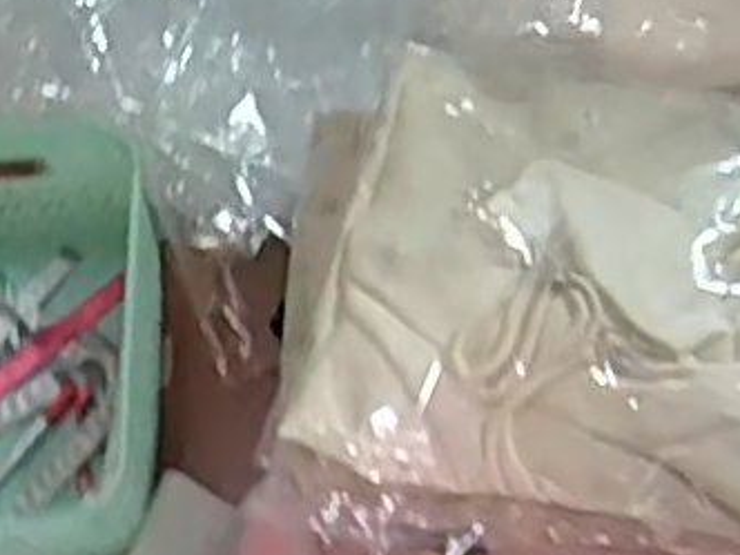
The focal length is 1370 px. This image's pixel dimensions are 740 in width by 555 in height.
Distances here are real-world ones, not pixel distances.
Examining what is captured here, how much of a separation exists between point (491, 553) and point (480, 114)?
22.4cm

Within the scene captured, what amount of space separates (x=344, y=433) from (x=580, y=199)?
0.158 meters

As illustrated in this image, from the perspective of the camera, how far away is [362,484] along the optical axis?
652 millimetres

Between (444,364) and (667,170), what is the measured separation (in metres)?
0.155

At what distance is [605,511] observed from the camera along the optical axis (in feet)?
2.071

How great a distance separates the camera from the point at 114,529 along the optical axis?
0.762 metres

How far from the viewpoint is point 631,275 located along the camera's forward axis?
636 millimetres

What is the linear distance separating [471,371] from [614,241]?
0.092 metres

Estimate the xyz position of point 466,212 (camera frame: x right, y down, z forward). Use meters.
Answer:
(0.047, -0.031, 0.668)

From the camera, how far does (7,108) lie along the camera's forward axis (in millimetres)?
849

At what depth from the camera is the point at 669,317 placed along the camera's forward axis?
62.7cm

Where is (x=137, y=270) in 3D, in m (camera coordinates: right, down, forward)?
(-0.134, -0.004, 0.830)

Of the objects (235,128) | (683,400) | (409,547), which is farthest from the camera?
(235,128)

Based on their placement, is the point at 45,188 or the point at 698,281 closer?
the point at 698,281

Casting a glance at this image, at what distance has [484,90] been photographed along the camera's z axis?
718mm

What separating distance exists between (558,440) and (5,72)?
43.1 cm

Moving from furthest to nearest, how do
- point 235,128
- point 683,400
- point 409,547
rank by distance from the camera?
1. point 235,128
2. point 409,547
3. point 683,400

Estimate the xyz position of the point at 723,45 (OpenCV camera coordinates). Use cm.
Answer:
(22.9, -15.1, 87.4)

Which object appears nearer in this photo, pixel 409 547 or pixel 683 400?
pixel 683 400

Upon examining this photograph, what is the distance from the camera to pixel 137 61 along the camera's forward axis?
840mm

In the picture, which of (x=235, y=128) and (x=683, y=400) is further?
(x=235, y=128)

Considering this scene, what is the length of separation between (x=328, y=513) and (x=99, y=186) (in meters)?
0.313

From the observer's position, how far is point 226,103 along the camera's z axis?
85.3 cm
